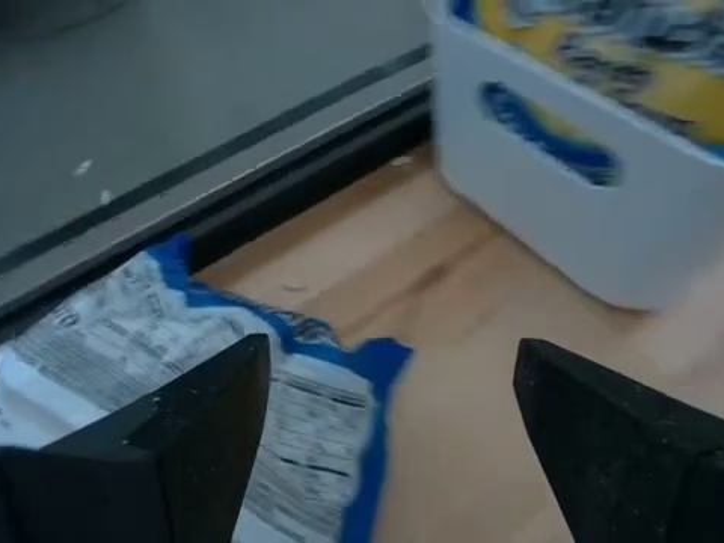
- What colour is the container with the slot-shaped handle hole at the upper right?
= The container is white.
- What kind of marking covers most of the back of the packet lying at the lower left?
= Text
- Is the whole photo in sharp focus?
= No, the photo is somewhat blurry, especially towards the upper right.
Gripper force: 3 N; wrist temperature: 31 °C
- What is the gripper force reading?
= 3 N
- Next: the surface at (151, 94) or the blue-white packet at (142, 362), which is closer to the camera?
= blue-white packet at (142, 362)
